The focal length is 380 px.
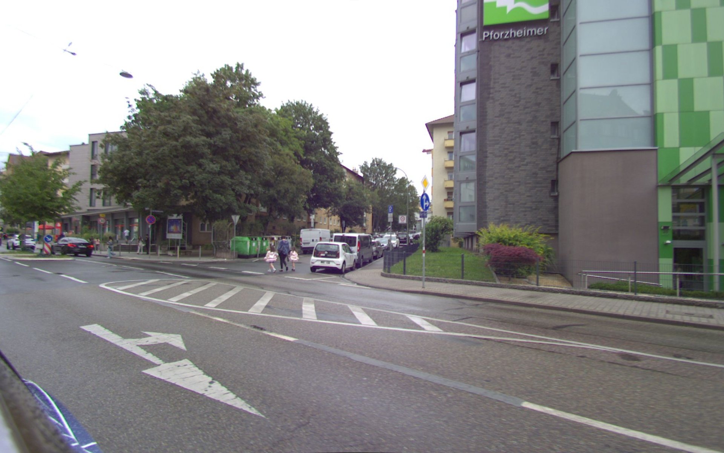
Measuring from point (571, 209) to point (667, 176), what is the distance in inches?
133

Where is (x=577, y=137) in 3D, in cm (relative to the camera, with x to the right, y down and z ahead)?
(893, -345, 1517)

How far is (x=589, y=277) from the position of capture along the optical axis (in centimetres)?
1252

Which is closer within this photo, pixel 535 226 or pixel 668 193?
pixel 668 193

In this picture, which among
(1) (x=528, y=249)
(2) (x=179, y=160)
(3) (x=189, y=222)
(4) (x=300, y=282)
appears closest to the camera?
(1) (x=528, y=249)

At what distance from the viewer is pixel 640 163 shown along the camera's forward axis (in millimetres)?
14408

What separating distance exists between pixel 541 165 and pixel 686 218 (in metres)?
5.53

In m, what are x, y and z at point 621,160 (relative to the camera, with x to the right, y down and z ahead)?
(10.27, -2.43, 14.56)

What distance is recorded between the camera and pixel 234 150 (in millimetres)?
28597

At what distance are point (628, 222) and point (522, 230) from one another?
4267 millimetres

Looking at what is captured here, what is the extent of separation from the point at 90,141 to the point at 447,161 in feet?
180

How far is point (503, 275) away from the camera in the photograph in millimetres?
14287

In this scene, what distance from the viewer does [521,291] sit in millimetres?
11973

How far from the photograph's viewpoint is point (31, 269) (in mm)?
16853

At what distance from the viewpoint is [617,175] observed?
574 inches

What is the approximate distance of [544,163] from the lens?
17092 mm

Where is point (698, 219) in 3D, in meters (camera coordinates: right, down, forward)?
(12.90, -0.20, 14.20)

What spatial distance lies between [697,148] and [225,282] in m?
18.0

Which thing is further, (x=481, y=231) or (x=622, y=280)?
(x=481, y=231)

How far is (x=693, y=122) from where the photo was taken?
14.0 metres

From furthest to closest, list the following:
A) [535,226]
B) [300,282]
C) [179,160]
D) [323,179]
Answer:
[323,179]
[179,160]
[535,226]
[300,282]

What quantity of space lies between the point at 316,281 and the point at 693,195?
17.5m

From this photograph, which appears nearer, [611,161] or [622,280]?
[622,280]
